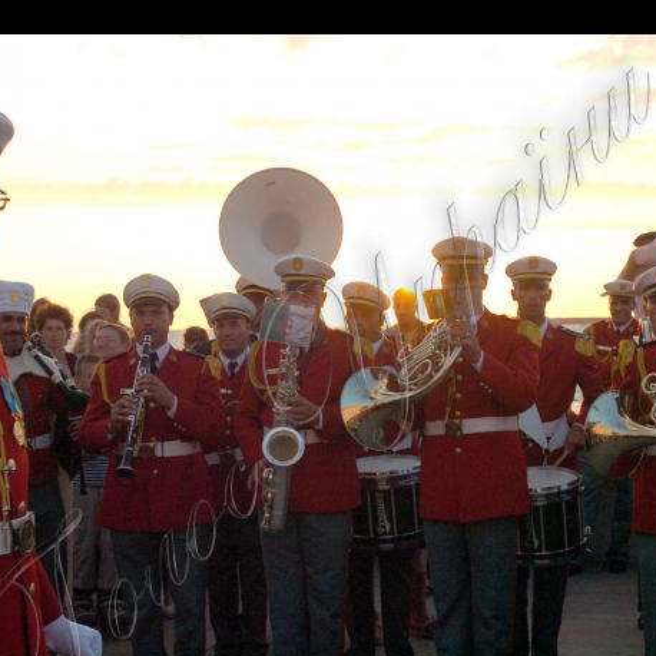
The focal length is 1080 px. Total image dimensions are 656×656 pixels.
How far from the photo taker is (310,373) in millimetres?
5585

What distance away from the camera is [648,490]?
192 inches

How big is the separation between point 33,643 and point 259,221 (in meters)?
4.39

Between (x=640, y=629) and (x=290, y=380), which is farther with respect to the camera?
(x=640, y=629)

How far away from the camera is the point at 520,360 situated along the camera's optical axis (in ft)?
17.0

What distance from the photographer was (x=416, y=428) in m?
5.27

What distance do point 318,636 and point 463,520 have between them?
1046 mm

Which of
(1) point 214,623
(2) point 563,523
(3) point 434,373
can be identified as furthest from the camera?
(1) point 214,623

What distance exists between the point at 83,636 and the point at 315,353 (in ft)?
9.90

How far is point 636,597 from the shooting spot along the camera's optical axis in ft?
25.8

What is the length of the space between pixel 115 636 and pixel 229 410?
1.74 metres

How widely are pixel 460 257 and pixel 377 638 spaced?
3.07 metres

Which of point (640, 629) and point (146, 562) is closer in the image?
point (146, 562)

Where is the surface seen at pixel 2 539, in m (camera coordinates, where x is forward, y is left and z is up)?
(2.49, 0.76, -0.49)

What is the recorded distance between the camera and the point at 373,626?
6512mm

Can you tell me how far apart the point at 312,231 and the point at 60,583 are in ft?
8.63

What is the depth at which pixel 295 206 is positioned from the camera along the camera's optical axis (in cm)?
661

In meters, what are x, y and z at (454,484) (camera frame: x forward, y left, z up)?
(5.03, -0.59, -0.73)

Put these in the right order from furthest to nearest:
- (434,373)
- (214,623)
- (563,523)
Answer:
(214,623), (563,523), (434,373)

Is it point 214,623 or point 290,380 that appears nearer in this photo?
point 290,380

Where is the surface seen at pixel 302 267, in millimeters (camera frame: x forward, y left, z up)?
(5561, 128, 310)

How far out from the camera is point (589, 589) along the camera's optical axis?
27.3 feet

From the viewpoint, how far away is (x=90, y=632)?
277 cm
